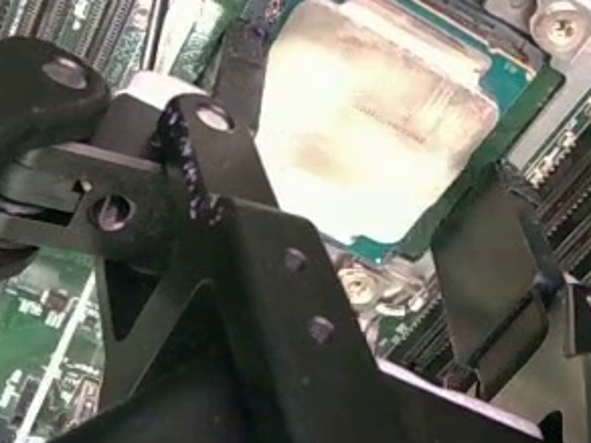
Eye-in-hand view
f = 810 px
Q: What's the depth of the cpu seen at (381, 106) in this frame (inches)? Answer in a sentence.
A: The camera's distance to the cpu seen at (381, 106) comes out to 5.7 inches.
Q: pixel (158, 11) or pixel (284, 314) nearer to camera
Answer in a sentence.
A: Out of pixel (158, 11) and pixel (284, 314), closest to the camera is pixel (284, 314).
Q: In this image, is pixel (118, 164) over 3 inches away from the camera?
A: yes
Q: Could you figure out which of pixel (500, 219) and pixel (387, 219) is farther away? Answer in a sentence.
A: Measured from the camera, the farther of pixel (500, 219) and pixel (387, 219) is pixel (387, 219).
Q: Can you tell if pixel (183, 369) is more than 1 inch away from the camera?
A: yes
Q: Depth to pixel (581, 235), please. (in inches) Answer in a sentence.
A: From the lens, pixel (581, 235) is about 6.7 inches away.
Q: What's the 3D distance the cpu seen at (381, 106) to pixel (500, 219) (inches)? Answer in a sentence.
A: The straight-line distance between the cpu seen at (381, 106) and pixel (500, 219) is 1.2 inches.
